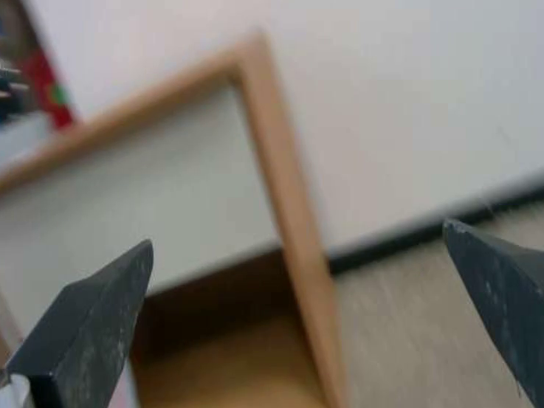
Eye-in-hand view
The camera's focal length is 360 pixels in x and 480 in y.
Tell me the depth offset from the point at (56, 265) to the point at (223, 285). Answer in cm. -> Around 33.6 centimetres.
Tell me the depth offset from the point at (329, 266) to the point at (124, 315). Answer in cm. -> Around -70.3 centimetres.
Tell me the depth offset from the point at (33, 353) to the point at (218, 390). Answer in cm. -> Around 52.7 centimetres.
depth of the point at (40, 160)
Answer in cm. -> Around 38.5 centimetres.
